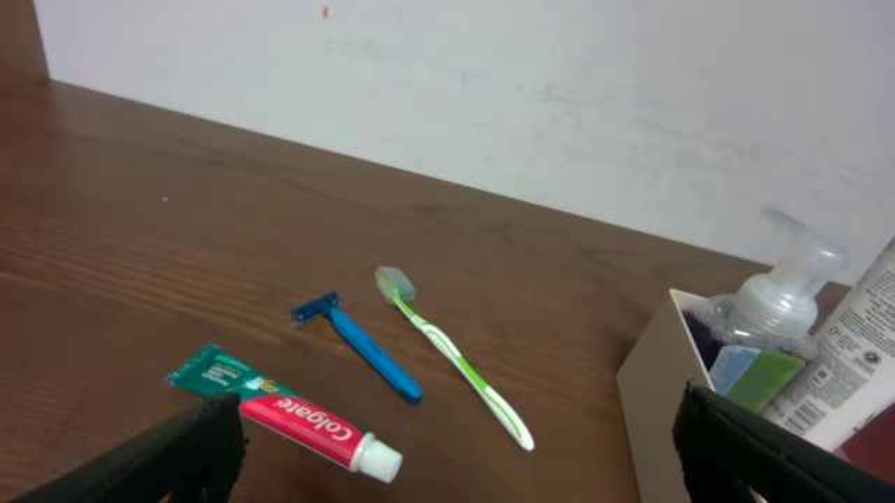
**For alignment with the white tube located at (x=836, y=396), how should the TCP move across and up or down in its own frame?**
24.5 centimetres right, 13.5 centimetres down

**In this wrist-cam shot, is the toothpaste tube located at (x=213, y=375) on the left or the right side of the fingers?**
left

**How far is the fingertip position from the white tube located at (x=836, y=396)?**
31.6 centimetres

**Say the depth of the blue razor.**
34.6 centimetres

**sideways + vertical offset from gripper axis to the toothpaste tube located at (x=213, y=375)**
14.4 centimetres left, 11.4 centimetres down

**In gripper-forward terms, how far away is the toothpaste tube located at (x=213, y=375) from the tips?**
14.1 centimetres

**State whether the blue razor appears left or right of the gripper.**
left

